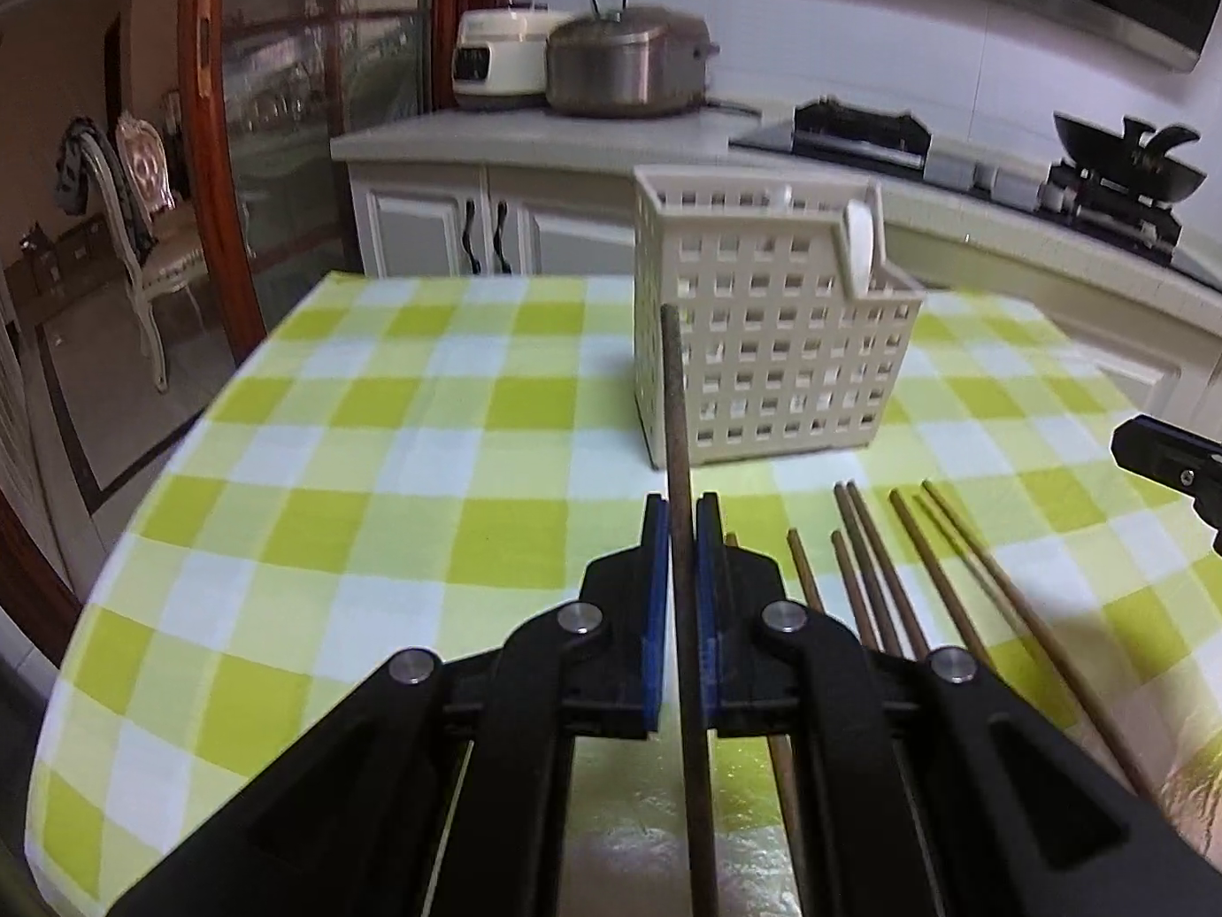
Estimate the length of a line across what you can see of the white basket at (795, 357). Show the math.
Physical size ≈ 16.3 cm
Opposite edges: (779, 172), (779, 453)
Size in the image = 453 - 172 = 281 px
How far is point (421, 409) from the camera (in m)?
0.33
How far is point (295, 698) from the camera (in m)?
0.16
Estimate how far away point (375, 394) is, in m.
0.34
